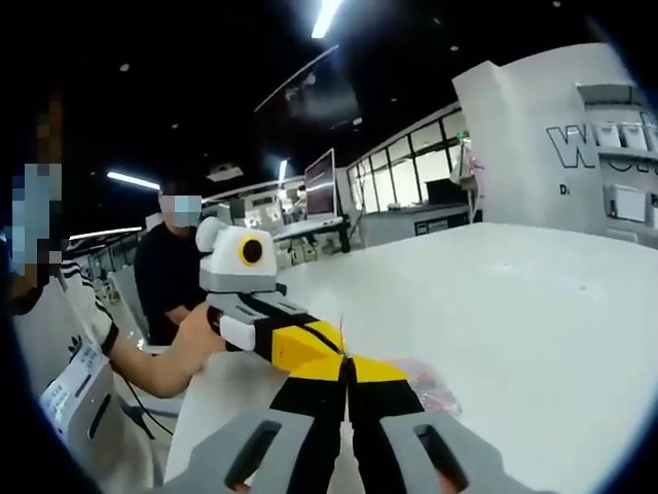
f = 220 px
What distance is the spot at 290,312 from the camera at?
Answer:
17.8 centimeters
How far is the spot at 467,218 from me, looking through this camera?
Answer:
272.4 centimeters
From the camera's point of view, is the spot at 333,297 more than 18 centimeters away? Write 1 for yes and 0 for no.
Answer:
1
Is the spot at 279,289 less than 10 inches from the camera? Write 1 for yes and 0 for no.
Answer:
0
